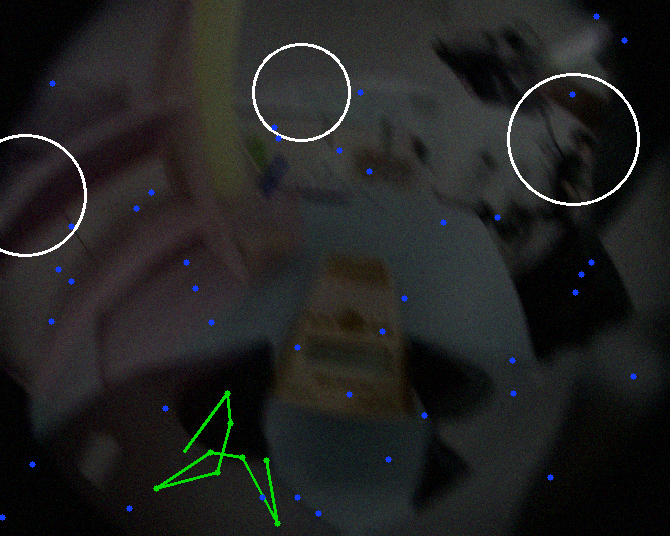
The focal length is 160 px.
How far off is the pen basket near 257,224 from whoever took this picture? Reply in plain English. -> The distance from the camera to the pen basket near 257,224 is 13.1 centimetres.
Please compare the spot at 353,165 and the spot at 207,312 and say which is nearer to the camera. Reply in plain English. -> Of the spot at 353,165 and the spot at 207,312, the shallower in depth is the spot at 207,312.
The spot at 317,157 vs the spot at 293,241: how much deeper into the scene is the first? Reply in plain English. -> The distance from the camera to the spot at 317,157 exceeds that to the spot at 293,241 by 43.0 centimetres.
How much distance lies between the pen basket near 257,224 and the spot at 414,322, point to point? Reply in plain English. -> The segment joining the pen basket near 257,224 and the spot at 414,322 has a length of 17.2 centimetres.
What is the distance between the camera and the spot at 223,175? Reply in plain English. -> The camera is separated from the spot at 223,175 by 12.5 centimetres.
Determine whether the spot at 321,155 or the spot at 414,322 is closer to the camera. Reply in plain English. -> Between the spot at 321,155 and the spot at 414,322, the lens is nearest to the spot at 414,322.
